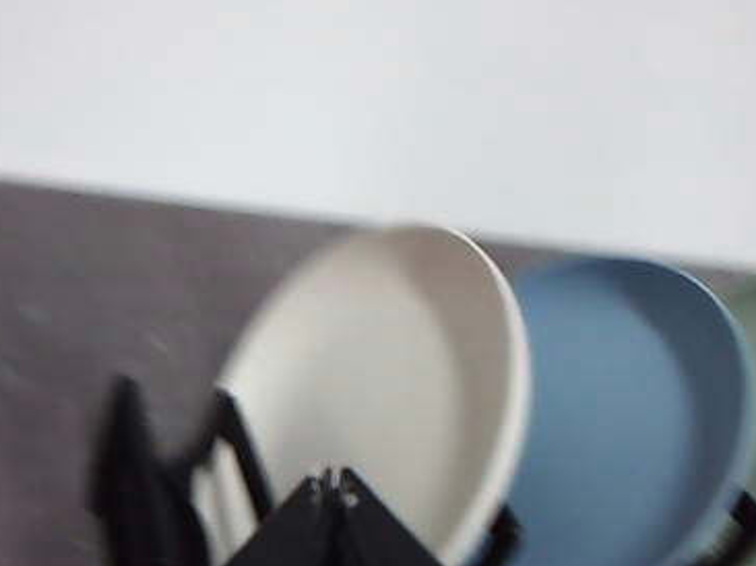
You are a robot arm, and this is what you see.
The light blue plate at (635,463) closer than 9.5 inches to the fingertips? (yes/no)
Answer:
No.
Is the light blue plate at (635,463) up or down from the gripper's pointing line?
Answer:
Down.
